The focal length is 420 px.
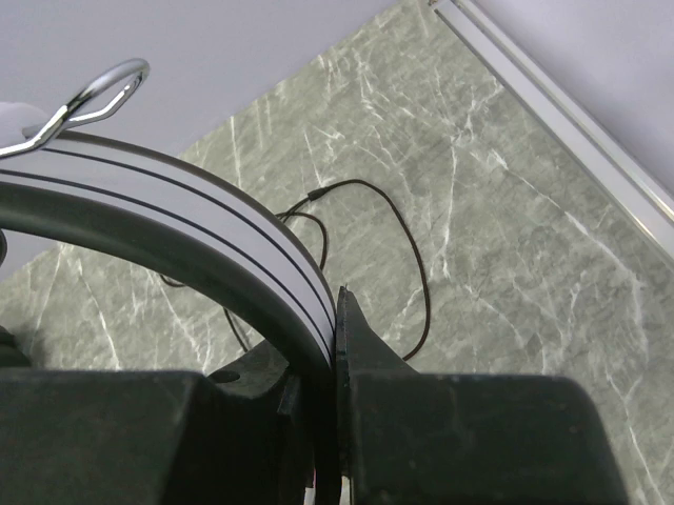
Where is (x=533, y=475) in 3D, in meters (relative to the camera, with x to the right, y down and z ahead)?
(0.013, 0.016, 0.029)

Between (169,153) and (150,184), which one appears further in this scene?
(169,153)

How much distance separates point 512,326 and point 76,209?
430 mm

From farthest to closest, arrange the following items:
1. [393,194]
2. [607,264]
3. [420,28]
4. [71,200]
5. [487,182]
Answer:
1. [420,28]
2. [393,194]
3. [487,182]
4. [607,264]
5. [71,200]

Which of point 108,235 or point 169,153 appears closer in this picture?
point 108,235

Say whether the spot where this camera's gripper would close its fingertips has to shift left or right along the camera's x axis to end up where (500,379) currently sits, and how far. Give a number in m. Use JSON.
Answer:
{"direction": "right", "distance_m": 0.018}

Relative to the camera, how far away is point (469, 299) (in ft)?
1.471

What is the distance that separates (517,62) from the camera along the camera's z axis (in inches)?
20.30

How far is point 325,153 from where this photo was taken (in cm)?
56.2

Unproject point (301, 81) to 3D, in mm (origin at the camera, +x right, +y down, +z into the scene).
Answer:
(-64, -250, 612)

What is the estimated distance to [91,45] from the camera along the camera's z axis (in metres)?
0.471

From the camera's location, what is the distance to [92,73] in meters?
0.497

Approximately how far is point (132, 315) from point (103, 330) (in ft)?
0.177

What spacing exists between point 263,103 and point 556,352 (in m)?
0.513

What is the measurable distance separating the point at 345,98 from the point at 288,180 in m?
0.141

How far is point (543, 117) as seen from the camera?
48.0 cm

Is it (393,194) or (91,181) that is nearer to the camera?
(91,181)

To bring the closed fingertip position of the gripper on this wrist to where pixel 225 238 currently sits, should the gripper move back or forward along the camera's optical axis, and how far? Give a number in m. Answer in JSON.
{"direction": "back", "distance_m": 0.071}

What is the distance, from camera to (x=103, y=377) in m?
0.034

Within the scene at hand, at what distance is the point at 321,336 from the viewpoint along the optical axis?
0.306ft

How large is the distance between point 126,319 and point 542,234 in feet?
1.842

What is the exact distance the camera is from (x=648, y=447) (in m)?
0.363

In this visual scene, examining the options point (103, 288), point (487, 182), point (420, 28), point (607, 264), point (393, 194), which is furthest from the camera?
point (103, 288)

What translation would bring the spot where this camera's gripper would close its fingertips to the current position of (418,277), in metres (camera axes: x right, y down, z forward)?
(0.089, 0.012, 0.324)

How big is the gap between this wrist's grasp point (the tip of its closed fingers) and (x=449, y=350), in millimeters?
326

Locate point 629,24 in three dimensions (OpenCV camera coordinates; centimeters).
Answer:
(25.9, -20.6, 37.3)

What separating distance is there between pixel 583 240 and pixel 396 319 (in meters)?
0.214
